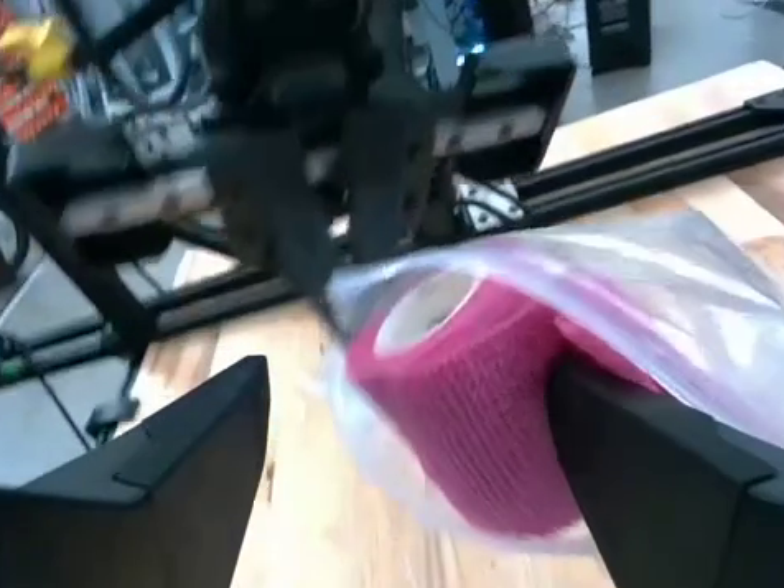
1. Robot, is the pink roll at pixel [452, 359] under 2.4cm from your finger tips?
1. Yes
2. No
1
